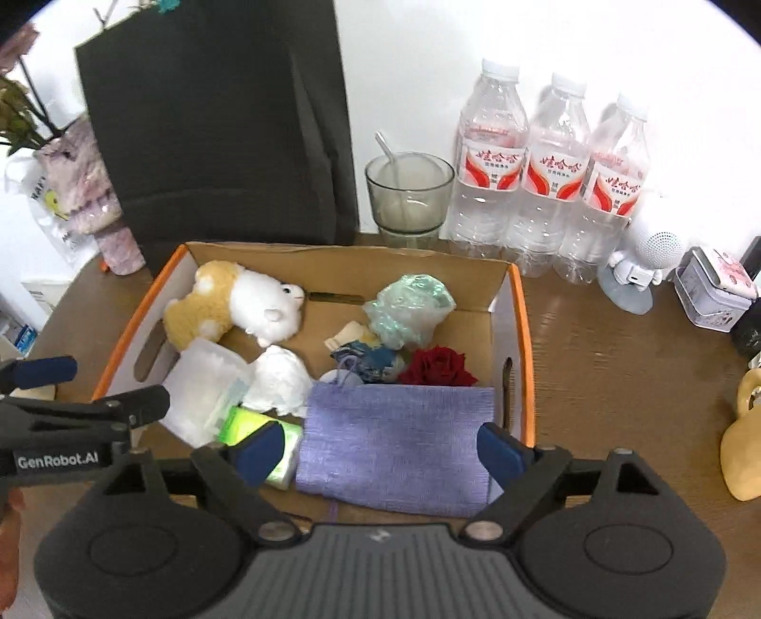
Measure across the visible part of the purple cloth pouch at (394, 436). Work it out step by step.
True size ~ 9.3 cm
Edge pixels: (389, 511), (399, 384)
Apparent size = sqrt((399 - 389)**2 + (511 - 384)**2) = 127 px
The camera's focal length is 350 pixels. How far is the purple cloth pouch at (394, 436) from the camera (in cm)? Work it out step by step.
Depth = focal length * true size / apparent size = 350 * 9.3 / 127 = 25.6 cm
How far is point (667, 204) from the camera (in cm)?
26.2
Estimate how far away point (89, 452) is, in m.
0.089
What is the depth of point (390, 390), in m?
0.262
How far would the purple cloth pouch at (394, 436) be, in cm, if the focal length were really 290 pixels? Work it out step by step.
Depth = focal length * true size / apparent size = 290 * 9.3 / 127 = 21.2 cm
